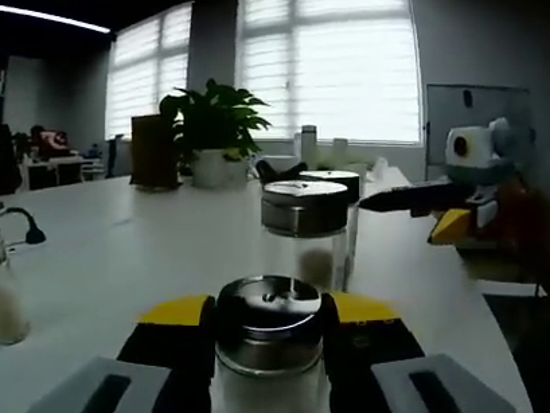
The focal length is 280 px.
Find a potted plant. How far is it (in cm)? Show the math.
Location: (213, 121)
Edge pixels: (178, 150), (262, 117)
Apparent size = √((262 − 178)² + (150 − 117)²) = 90 px
Real size ≈ 30.3 cm
Distance from the camera = focal length × real size / apparent size = 280 × 30.3 / 90 = 94.3 cm
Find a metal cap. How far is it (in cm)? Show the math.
Location: (299, 209)
Edge pixels: (261, 209), (347, 209)
Apparent size = 347 − 261 = 86 px
Real size ≈ 5.2 cm
Distance from the camera = focal length × real size / apparent size = 280 × 5.2 / 86 = 16.9 cm
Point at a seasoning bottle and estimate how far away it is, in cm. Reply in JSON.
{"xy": [269, 322], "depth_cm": 9.4}
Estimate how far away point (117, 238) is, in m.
0.40
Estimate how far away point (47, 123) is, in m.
3.64
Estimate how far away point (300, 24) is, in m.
2.39
